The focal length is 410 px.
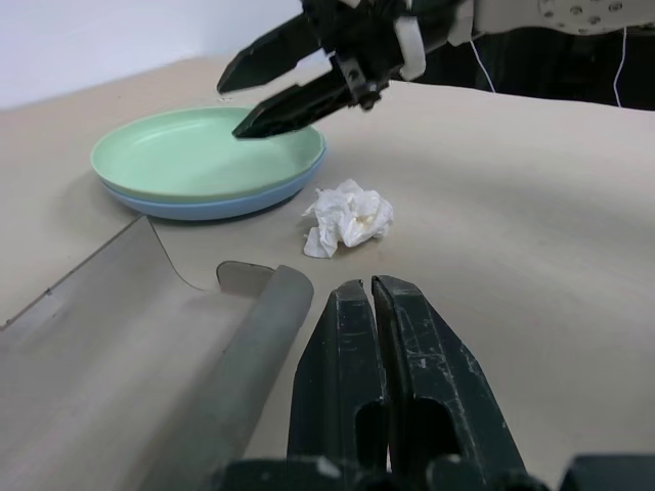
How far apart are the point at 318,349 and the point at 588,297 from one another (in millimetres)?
215

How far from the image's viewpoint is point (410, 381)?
0.207 ft

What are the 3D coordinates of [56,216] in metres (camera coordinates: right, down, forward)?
(-0.205, -0.024, 0.302)

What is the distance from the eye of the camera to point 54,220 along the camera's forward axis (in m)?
0.30

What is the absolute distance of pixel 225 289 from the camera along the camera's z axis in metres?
0.23

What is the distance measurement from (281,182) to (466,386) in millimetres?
239

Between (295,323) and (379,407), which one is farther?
(295,323)

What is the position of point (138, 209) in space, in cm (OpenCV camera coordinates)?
(-13.6, -2.8, 28.8)

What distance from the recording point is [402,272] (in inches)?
9.59

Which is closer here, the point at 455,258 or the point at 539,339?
the point at 539,339

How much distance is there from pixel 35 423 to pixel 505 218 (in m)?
0.29

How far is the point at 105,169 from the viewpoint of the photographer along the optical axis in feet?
1.04

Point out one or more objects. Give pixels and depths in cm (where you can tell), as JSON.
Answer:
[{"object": "mint green plate", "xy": [193, 154]}, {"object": "light blue plate", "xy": [224, 203], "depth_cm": 27.8}]

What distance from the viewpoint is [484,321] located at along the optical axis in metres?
0.21

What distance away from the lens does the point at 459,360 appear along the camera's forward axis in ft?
0.22

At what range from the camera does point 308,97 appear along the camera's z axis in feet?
0.78

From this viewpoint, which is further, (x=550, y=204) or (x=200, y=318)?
(x=550, y=204)

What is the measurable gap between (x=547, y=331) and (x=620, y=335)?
0.122 feet
